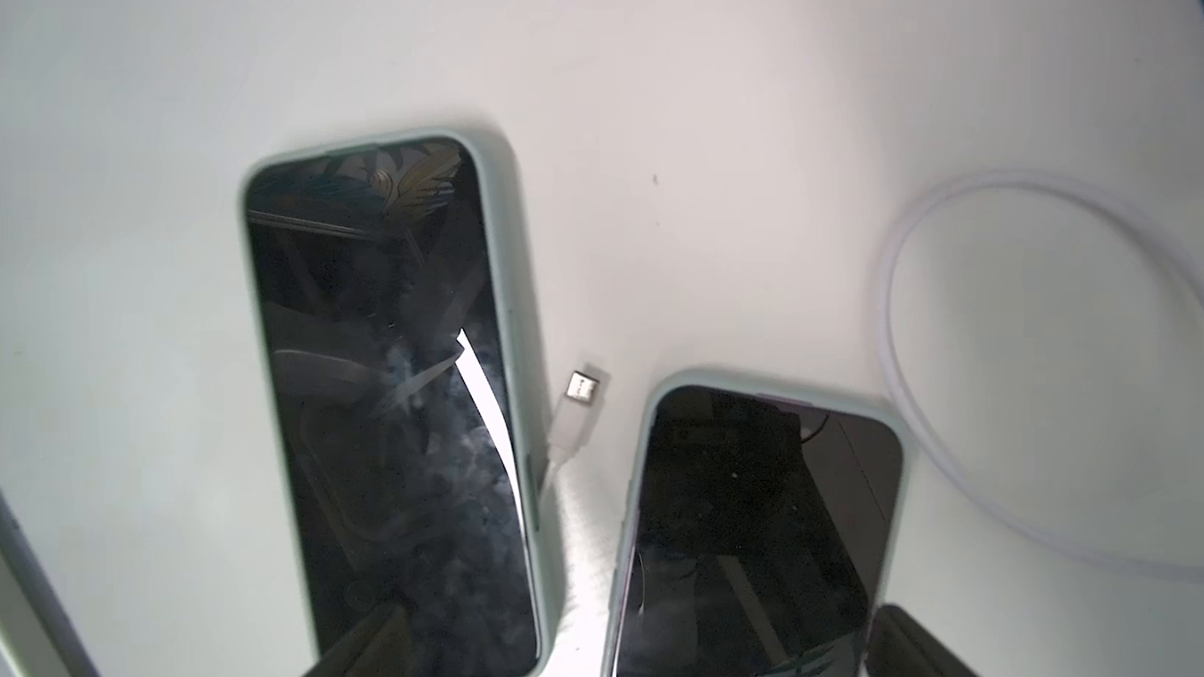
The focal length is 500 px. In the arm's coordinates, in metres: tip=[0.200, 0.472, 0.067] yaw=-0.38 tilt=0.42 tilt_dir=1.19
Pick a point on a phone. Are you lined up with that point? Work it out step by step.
Phone: pixel (375, 228)
Spot straight below the gripper: (638, 531)
Offset right in the picture ≈ -0.073 m
Offset up in the picture ≈ 0.078 m
Picture right, in the arm's axes = (cos(yaw), sin(yaw)) = (cos(-0.38), sin(-0.38)) = (0.929, -0.371)
Picture up, in the arm's axes = (-sin(yaw), cos(yaw)) = (0.371, 0.929)
Move = offset right · picture right + offset up · picture up = -0.073 · (0.929, -0.371) + 0.078 · (0.371, 0.929) = (-0.039, 0.100) m
Target = tip + move = (0.200, 0.472) + (-0.039, 0.100) = (0.161, 0.572) m
Distance to move = √((-0.039)² + 0.100²) = 0.107 m
Lined up (within 0.02 m)? 0.107 ≥ 0.02, so no
